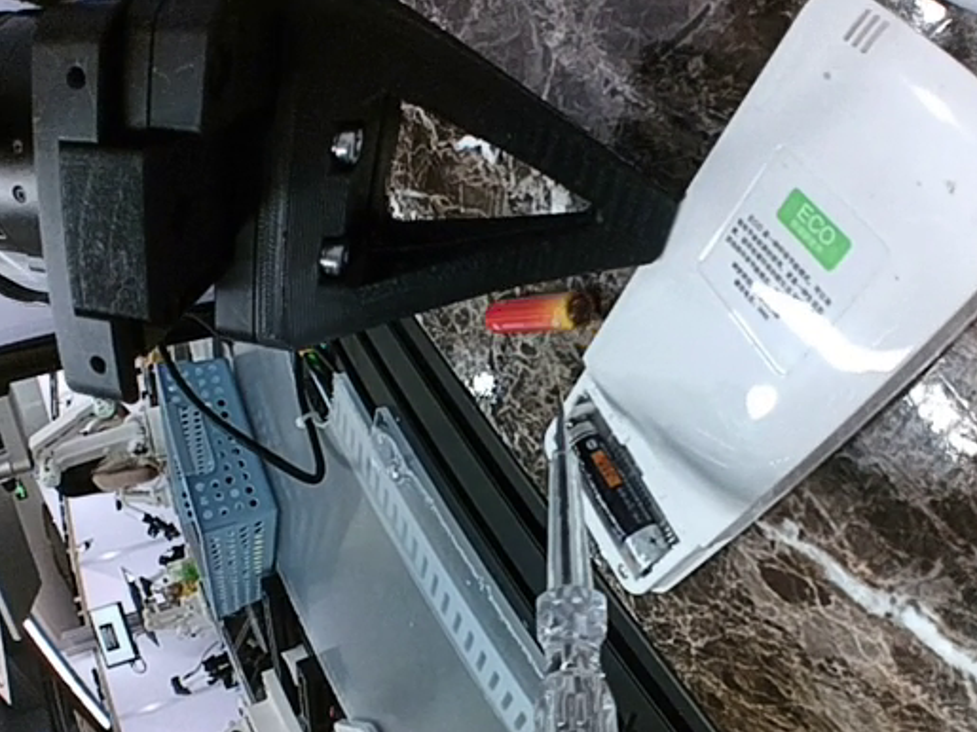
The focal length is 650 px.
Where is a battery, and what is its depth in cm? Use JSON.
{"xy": [623, 503], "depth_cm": 15.8}
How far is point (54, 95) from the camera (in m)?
0.058
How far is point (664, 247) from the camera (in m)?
0.125
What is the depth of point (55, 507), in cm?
290.0
